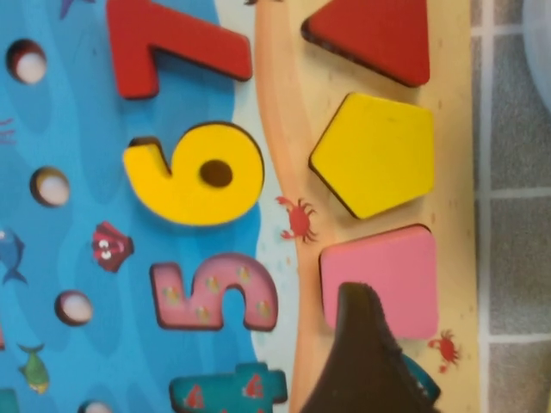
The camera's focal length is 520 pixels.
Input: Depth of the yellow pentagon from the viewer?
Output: Approx. 5.8 in.
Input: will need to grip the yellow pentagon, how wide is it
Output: Approx. 1.3 in.
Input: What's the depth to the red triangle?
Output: Approx. 5.5 in.
